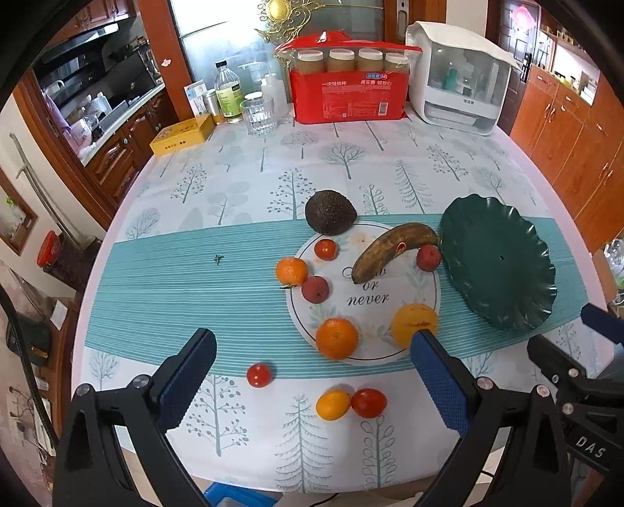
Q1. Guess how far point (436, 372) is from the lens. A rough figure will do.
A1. 8 cm

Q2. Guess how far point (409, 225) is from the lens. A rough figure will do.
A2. 30 cm

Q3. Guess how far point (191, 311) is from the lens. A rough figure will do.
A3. 30 cm

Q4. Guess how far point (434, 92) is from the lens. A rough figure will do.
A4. 41 cm

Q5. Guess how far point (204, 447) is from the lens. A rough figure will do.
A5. 21 cm

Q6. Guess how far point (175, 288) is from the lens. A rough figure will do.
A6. 32 cm

